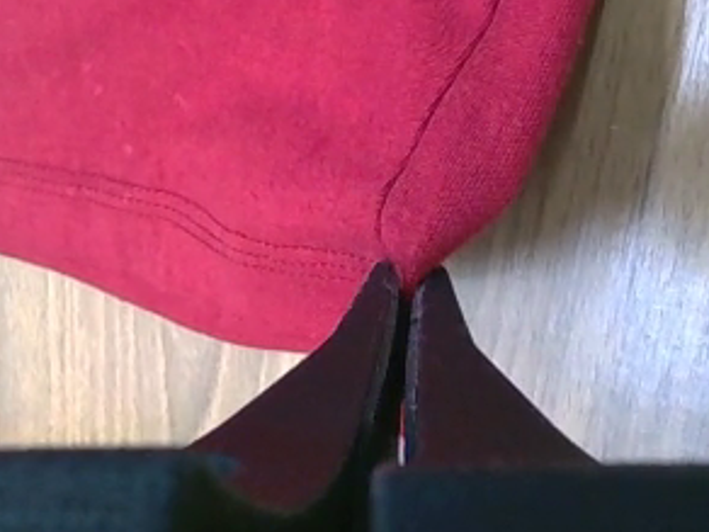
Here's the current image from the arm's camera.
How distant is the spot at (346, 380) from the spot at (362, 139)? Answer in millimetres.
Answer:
Close to 112 millimetres.
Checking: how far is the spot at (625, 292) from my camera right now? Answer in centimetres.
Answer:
Estimated at 18.4 centimetres.
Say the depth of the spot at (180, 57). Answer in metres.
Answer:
That's 0.227 metres.
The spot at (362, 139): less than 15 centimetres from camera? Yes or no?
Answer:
no
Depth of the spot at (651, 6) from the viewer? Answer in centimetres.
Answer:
It's about 16.3 centimetres away.
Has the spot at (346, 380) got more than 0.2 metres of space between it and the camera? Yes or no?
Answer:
no
